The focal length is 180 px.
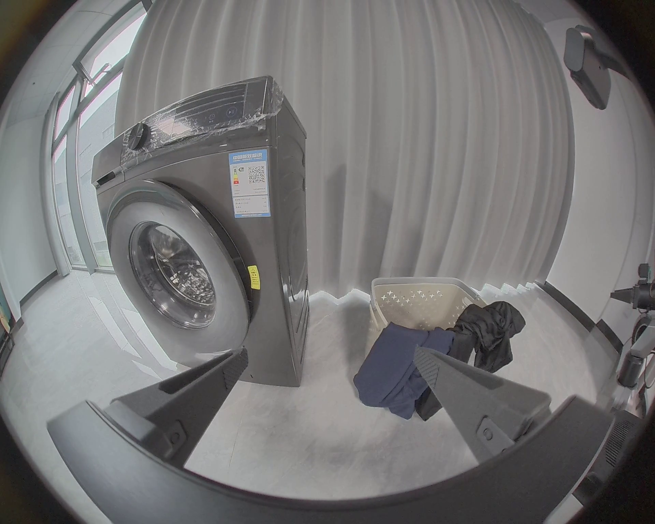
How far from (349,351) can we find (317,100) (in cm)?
112.9

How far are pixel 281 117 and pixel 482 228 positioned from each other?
1122mm

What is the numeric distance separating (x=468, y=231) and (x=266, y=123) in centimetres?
113.1

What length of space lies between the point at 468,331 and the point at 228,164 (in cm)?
65.1

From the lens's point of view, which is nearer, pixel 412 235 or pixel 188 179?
pixel 188 179

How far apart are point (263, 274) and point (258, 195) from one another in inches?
5.95

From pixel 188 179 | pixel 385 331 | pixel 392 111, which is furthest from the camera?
pixel 392 111

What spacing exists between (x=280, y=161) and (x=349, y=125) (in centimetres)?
54.8

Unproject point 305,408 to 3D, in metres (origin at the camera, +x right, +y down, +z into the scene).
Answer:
(-0.073, 0.497, 0.495)

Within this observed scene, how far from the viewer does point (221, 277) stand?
307mm

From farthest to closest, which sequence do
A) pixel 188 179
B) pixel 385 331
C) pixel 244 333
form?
pixel 385 331, pixel 244 333, pixel 188 179

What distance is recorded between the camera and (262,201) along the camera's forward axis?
27.7 centimetres

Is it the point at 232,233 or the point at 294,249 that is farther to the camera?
the point at 294,249

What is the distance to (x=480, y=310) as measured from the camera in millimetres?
393

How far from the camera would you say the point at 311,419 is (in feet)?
1.513

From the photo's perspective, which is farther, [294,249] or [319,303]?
[319,303]

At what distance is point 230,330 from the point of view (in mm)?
363

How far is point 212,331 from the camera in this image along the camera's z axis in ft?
1.304

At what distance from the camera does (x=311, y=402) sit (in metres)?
0.515

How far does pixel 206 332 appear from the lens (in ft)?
1.343

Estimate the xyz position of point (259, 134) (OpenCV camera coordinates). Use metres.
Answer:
(-0.104, -0.196, 0.227)

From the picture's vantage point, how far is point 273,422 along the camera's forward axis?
1.449 ft

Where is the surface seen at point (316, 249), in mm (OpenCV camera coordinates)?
(-57, -68, 950)
